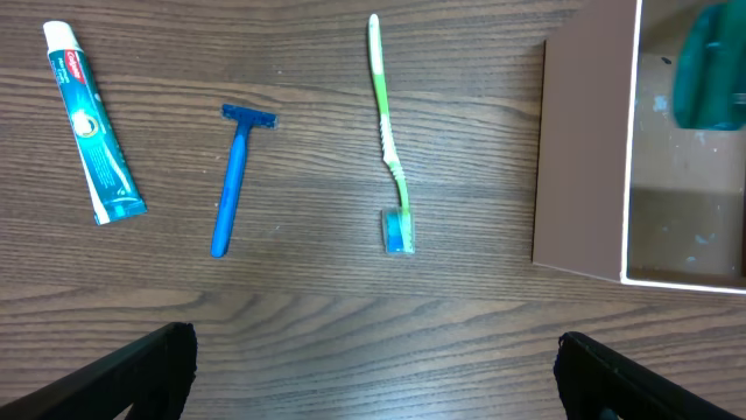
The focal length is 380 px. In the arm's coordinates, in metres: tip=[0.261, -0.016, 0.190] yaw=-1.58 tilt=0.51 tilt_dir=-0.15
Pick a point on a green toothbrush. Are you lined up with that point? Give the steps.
Green toothbrush: at (394, 216)
Where the gripper would land: (352, 266)
Gap right in the picture ≈ 0.031 m
Gap up in the picture ≈ 0.038 m
Picture right, in the arm's axes = (cos(yaw), sin(yaw)) = (cos(-1.58), sin(-1.58)) = (-0.009, -1.000)
Picture up, in the arm's axes = (-sin(yaw), cos(yaw)) = (1.000, -0.009)
Move = gap right * picture right + gap up * picture up = 0.031 * (-0.009, -1.000) + 0.038 * (1.000, -0.009) = (0.038, -0.031) m
Goal = tip + move = (0.261, -0.016) + (0.038, -0.031) = (0.299, -0.047) m
Length of the move = sqrt(0.038^2 + (-0.031)^2) = 0.049 m
Lined up (within 0.02 m)? 0.049 >= 0.02, so no
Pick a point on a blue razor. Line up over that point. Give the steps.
Blue razor: at (250, 118)
Where the gripper would land: (352, 266)
Gap right in the picture ≈ -0.077 m
Gap up in the picture ≈ 0.109 m
Picture right, in the arm's axes = (cos(yaw), sin(yaw)) = (cos(-1.58), sin(-1.58)) = (-0.009, -1.000)
Picture up, in the arm's axes = (-sin(yaw), cos(yaw)) = (1.000, -0.009)
Move = gap right * picture right + gap up * picture up = -0.077 * (-0.009, -1.000) + 0.109 * (1.000, -0.009) = (0.110, 0.076) m
Goal = tip + move = (0.261, -0.016) + (0.110, 0.076) = (0.371, 0.060) m
Length of the move = sqrt(0.110^2 + 0.076^2) = 0.134 m
Lined up before moving (within 0.02 m)? 0.134 >= 0.02, so no
